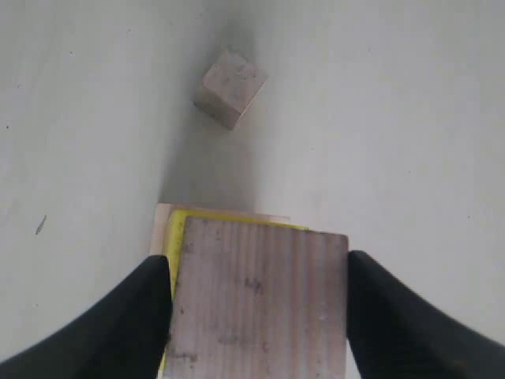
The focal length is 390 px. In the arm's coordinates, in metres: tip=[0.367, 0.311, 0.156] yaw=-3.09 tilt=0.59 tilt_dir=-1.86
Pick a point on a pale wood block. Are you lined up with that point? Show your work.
Pale wood block: pixel (260, 304)
Going straight down, the gripper lands at: (256, 284)
Error right in the image ~ -0.003 m
Error up in the image ~ -0.004 m
Image right, in the arm's axes = (cos(yaw), sin(yaw)) = (cos(-3.09), sin(-3.09)) = (-0.999, -0.052)
Image up, in the arm's axes = (-sin(yaw), cos(yaw)) = (0.052, -0.999)
Move = error right * image right + error up * image up = -0.003 * (-0.999, -0.052) + (-0.004) * (0.052, -0.999) = (0.003, 0.004) m
New position = tip + move = (0.367, 0.311) + (0.003, 0.004) = (0.370, 0.315) m
Distance to move = sqrt(0.003**2 + 0.004**2) = 0.005 m
Lined up (within 0.02 m)? 0.005 < 0.02, so yes
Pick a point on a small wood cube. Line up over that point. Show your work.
Small wood cube: pixel (226, 91)
Going straight down, the gripper lands at: (256, 284)
Error right in the image ~ 0.015 m, ignoring height (the point only appears left of the landing spot because of the viewpoint)
Error up in the image ~ 0.126 m
Image right, in the arm's axes = (cos(yaw), sin(yaw)) = (cos(-3.09), sin(-3.09)) = (-0.999, -0.052)
Image up, in the arm's axes = (-sin(yaw), cos(yaw)) = (0.052, -0.999)
Move = error right * image right + error up * image up = 0.015 * (-0.999, -0.052) + 0.126 * (0.052, -0.999) = (-0.008, -0.127) m
New position = tip + move = (0.367, 0.311) + (-0.008, -0.127) = (0.359, 0.184) m
Distance to move = sqrt((-0.008)**2 + (-0.127)**2) = 0.127 m
Lined up before moving (within 0.02 m)? 0.127 >= 0.02, so no
